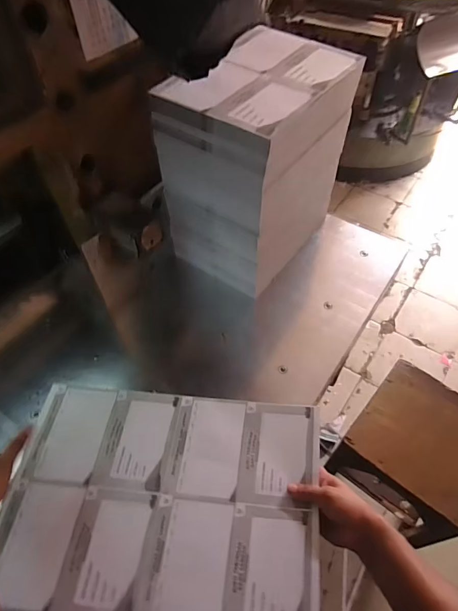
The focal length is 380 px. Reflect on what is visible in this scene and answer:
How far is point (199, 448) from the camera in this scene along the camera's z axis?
574mm

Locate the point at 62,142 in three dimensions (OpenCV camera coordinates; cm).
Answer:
(-23.6, -23.0, 57.9)

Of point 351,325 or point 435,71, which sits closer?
point 351,325

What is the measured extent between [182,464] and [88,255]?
0.373m

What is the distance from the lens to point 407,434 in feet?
2.673

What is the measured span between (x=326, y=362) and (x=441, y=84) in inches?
92.58

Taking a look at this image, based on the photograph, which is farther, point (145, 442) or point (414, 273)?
point (414, 273)

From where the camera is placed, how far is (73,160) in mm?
604

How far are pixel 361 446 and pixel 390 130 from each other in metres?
1.973

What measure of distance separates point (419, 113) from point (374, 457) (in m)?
1.965

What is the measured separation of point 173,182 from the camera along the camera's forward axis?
2.312 feet

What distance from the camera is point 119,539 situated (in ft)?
1.661

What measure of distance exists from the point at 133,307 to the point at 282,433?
1.382 feet

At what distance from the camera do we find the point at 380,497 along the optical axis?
1.109 metres

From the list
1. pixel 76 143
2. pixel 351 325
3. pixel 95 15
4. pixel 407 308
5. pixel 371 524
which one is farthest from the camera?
pixel 407 308

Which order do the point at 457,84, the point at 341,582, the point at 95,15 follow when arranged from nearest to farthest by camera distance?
the point at 95,15
the point at 341,582
the point at 457,84

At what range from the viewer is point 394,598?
416 millimetres

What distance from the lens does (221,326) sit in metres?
0.850

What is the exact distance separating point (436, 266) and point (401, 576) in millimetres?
1852

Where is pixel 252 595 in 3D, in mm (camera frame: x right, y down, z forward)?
(30, 369, 456)

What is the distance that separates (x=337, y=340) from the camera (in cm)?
71.8

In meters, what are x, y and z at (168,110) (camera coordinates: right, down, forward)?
(-0.089, -0.288, 0.600)

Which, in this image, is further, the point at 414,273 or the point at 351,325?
the point at 414,273
